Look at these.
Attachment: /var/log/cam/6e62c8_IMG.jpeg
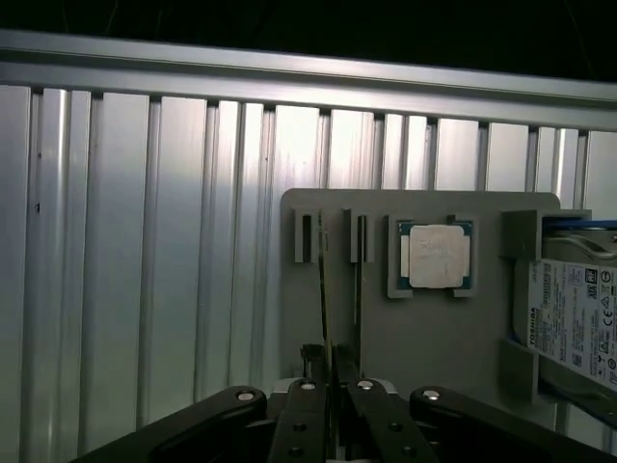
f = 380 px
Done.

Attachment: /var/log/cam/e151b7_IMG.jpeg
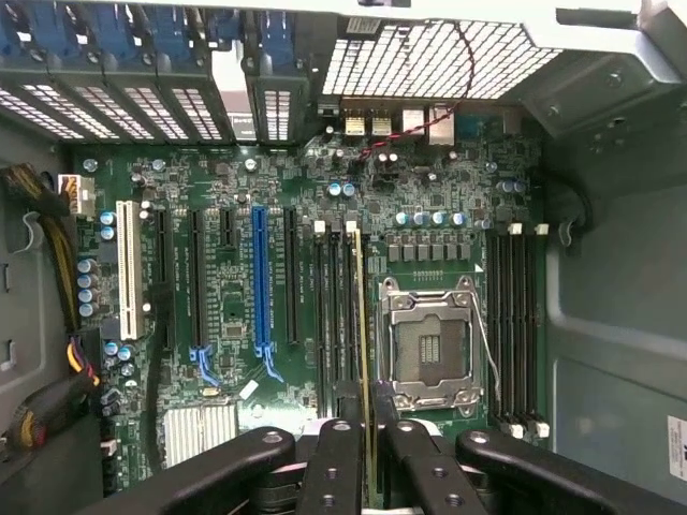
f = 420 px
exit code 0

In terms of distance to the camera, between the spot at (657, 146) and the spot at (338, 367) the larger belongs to the spot at (338, 367).
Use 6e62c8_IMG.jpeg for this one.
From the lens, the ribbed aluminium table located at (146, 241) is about 267 mm away.
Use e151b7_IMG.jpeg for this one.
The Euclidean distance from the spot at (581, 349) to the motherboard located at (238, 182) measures 257 mm.
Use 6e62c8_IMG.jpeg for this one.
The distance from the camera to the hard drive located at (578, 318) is 211 mm.
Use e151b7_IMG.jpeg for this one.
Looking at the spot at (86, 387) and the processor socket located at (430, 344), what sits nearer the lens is the spot at (86, 387).
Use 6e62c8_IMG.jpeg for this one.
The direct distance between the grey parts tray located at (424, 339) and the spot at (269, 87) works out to 213 mm.
